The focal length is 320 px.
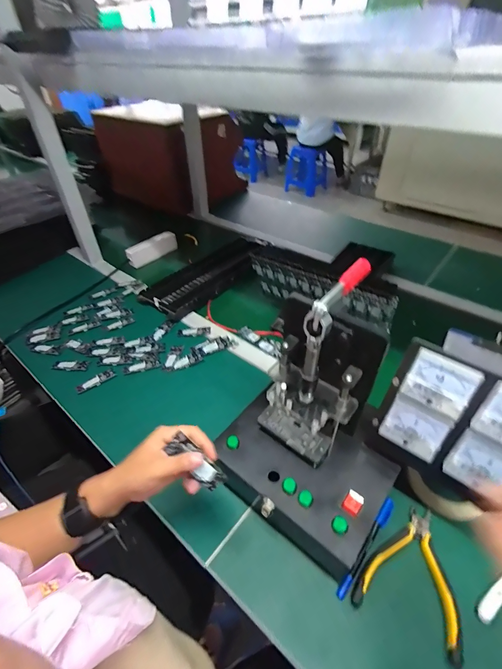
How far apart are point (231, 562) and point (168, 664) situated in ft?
0.481

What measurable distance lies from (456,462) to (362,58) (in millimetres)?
423

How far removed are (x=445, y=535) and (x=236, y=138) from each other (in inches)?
61.29

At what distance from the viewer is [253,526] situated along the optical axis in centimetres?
43.5

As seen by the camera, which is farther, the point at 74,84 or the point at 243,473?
the point at 74,84

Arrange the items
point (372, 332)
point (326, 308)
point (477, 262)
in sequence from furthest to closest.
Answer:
point (477, 262)
point (372, 332)
point (326, 308)

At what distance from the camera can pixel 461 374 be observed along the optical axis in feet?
1.115

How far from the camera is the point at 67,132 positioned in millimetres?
1616

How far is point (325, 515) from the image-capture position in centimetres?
38.1

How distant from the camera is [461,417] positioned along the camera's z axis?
354 millimetres

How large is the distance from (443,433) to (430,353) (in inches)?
3.68

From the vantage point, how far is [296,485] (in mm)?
400

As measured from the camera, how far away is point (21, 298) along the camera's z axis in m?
0.965

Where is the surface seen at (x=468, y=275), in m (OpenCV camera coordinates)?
(0.761, -0.205, 1.138)

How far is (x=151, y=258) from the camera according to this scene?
1044 millimetres

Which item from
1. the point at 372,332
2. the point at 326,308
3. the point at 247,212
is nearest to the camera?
the point at 326,308

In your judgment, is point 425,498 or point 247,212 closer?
point 425,498

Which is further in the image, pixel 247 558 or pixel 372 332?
pixel 247 558

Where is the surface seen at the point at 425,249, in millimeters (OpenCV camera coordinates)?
(626, -306, 1163)

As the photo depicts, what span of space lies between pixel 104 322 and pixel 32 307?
0.385m

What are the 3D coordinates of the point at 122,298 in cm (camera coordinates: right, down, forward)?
(-34.0, -9.4, 85.8)

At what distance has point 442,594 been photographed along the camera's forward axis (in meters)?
0.375

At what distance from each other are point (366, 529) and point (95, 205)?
1331 millimetres
